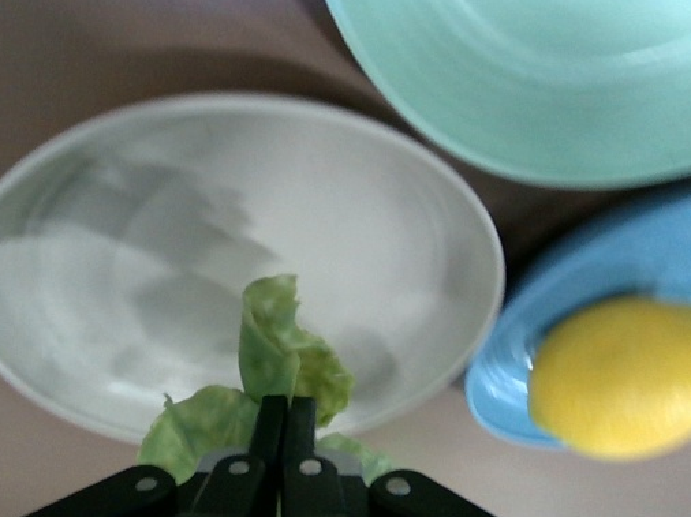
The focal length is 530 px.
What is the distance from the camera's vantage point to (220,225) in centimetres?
18.5

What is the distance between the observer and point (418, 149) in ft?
0.49

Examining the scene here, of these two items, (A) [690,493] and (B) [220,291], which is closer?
(B) [220,291]

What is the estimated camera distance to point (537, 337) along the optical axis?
0.25 meters

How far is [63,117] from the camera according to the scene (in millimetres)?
155

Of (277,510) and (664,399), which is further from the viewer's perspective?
(664,399)

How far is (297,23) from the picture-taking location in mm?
146

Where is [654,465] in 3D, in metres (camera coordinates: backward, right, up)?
(-0.410, 0.232, -0.156)

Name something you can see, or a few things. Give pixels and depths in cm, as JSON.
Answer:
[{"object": "green leaf", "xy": [286, 348], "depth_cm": 16.3}]

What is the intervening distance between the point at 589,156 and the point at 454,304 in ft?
0.26

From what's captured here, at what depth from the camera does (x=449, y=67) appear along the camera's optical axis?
0.14 m

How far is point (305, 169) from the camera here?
0.562 feet

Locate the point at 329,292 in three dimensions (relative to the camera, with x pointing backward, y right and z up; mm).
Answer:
(-218, -7, -14)

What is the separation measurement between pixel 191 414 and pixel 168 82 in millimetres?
102

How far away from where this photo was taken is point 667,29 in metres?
0.15

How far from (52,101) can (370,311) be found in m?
0.14

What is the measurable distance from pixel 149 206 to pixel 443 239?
105 millimetres
